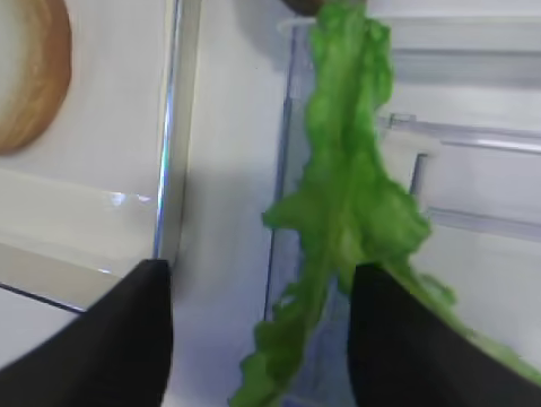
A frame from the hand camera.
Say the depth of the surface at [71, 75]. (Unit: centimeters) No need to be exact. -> 26 centimeters
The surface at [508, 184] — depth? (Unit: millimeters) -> 181 millimeters
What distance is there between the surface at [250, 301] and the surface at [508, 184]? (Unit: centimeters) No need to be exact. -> 11 centimeters
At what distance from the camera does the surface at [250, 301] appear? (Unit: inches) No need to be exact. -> 9 inches
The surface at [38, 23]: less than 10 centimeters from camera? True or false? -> False
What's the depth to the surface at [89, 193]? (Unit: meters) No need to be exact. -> 0.26 meters
